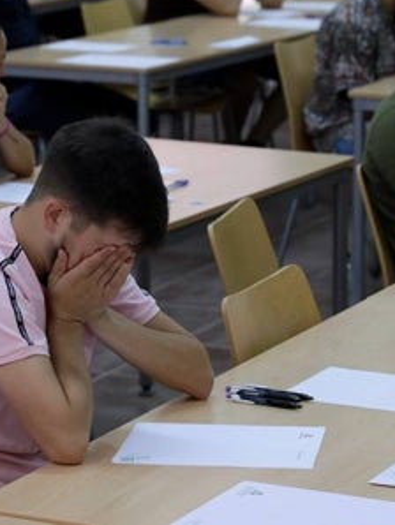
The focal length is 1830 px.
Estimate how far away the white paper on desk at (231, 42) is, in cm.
714.1
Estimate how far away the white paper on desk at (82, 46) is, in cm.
704.3
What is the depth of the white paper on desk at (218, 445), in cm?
276.6
